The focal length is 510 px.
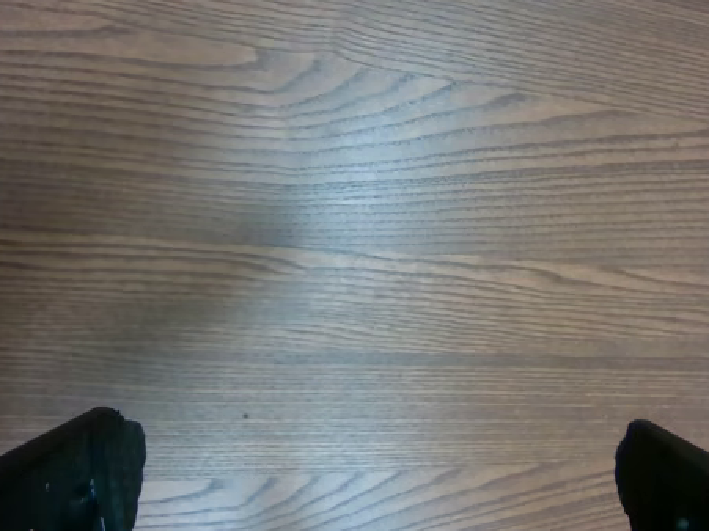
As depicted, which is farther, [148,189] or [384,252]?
[384,252]

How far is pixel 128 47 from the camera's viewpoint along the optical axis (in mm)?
299

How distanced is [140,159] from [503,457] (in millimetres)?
338

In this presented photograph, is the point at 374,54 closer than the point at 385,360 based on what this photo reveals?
Yes

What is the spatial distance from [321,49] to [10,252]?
0.726ft

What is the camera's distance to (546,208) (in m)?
0.370

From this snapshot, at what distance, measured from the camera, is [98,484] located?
89 mm

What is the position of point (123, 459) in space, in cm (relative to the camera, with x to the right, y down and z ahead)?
(-4.3, 3.7, 9.8)

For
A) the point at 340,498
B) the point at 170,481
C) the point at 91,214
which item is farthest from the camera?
the point at 340,498

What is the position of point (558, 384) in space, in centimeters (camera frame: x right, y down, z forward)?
(16.2, 9.4, 39.7)

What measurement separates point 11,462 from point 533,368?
1.223ft

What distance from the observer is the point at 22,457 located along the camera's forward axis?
2.90 inches

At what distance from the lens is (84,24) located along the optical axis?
293mm

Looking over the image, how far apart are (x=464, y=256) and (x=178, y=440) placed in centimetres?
23.1

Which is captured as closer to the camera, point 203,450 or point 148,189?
point 148,189

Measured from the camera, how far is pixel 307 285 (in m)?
0.343

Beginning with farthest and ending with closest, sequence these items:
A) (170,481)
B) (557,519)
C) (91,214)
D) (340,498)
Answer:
(557,519), (340,498), (170,481), (91,214)

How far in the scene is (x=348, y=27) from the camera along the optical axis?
32.2cm

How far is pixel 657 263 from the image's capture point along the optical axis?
1.309 feet

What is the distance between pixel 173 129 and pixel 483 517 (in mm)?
365

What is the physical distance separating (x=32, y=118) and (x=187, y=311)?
14.1 centimetres

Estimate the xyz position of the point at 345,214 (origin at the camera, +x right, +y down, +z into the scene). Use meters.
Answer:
(-0.006, -0.034, 0.341)

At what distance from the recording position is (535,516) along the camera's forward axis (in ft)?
1.357
